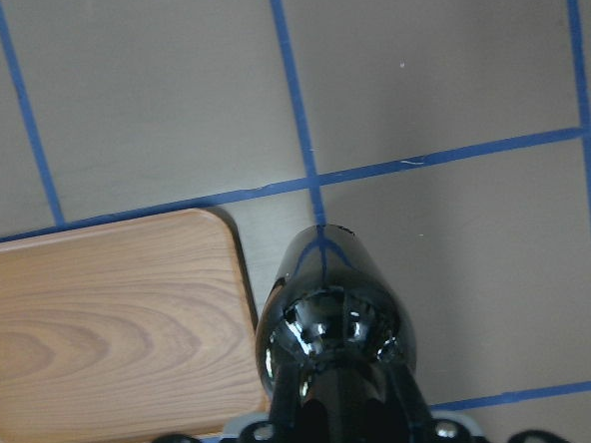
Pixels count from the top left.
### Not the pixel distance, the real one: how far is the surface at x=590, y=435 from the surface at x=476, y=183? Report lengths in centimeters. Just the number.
27.7

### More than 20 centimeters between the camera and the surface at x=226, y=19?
yep

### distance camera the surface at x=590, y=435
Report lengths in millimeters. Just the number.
443

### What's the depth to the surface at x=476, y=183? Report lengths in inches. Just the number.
16.2

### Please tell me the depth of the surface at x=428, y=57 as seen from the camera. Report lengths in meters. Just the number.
0.398

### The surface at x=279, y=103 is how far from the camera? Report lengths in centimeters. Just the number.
41.3

